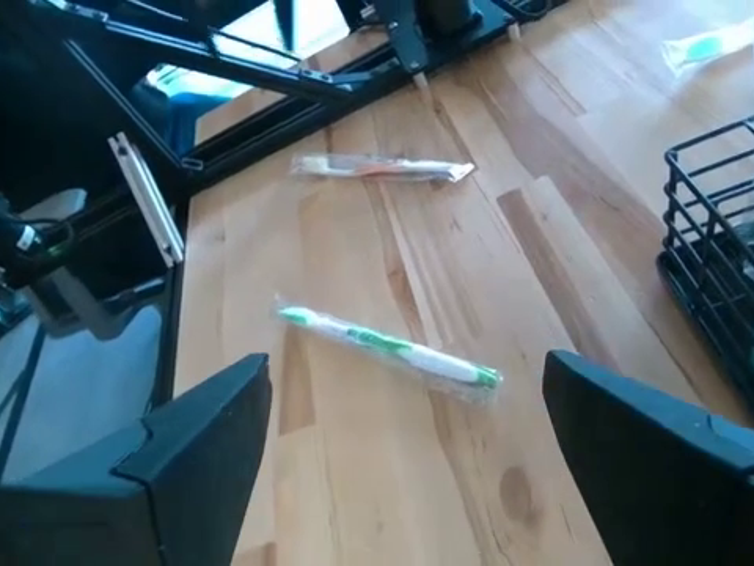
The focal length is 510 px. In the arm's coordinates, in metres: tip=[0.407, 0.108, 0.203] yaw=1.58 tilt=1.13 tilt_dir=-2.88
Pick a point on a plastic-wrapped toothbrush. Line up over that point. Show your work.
Plastic-wrapped toothbrush: pixel (464, 374)
Where the gripper would land: (586, 562)
Gap right in the picture ≈ -0.045 m
Gap up in the picture ≈ 0.112 m
Picture right, in the arm's axes = (cos(yaw), sin(yaw)) = (cos(1.58), sin(1.58)) = (-0.009, 1.000)
Picture up, in the arm's axes = (-sin(yaw), cos(yaw)) = (-1.000, -0.009)
Move = gap right × picture right + gap up × picture up = -0.045 × (-0.009, 1.000) + 0.112 × (-1.000, -0.009) = (-0.112, -0.046) m
Goal = tip + move = (0.407, 0.108) + (-0.112, -0.046) = (0.295, 0.062) m
Length of the move = √((-0.112)² + (-0.046)²) = 0.121 m
Already lined up (within 0.02 m)? 0.121 ≥ 0.02, so no
